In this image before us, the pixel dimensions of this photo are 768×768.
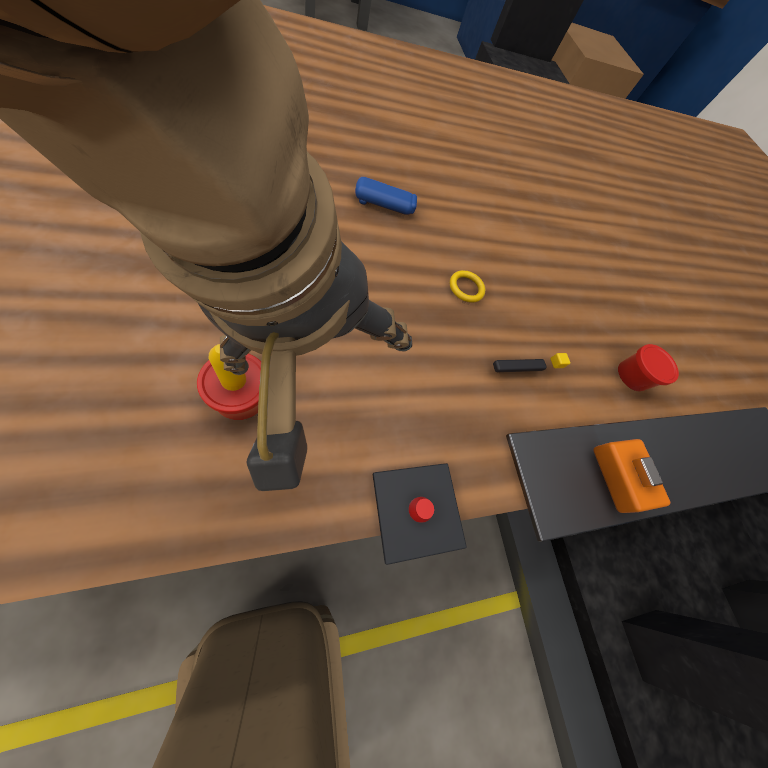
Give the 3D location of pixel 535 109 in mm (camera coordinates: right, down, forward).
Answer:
(425, -770, 919)

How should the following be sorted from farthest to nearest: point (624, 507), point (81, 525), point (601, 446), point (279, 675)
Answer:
point (279, 675) > point (601, 446) > point (624, 507) > point (81, 525)

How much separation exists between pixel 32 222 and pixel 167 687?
113.2 cm

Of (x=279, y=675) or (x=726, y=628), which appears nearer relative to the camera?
(x=279, y=675)

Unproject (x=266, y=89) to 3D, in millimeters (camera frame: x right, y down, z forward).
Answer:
(-24, -59, 66)

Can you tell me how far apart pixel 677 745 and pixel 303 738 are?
1.307m

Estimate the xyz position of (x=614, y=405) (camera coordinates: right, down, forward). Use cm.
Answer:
(38.1, 3.6, 54.2)

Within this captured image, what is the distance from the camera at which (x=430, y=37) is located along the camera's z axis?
2941 millimetres

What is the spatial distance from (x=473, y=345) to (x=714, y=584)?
1.550m

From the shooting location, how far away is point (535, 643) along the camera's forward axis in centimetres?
111.3

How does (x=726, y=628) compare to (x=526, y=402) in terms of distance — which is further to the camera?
(x=726, y=628)

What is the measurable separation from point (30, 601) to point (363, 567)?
919 millimetres

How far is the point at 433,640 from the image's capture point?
1077 millimetres

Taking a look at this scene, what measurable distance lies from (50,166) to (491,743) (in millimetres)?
1712

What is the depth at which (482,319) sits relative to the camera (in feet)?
1.801

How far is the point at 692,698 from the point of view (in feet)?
2.981

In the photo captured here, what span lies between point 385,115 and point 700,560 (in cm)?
184.5

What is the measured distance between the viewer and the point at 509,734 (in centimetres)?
102.4

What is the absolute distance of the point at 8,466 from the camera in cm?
32.1

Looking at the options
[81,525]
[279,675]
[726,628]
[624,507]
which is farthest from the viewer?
[726,628]

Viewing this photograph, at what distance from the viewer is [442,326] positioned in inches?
20.56

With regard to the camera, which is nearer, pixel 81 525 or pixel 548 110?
pixel 81 525

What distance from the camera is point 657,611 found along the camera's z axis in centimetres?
112.9
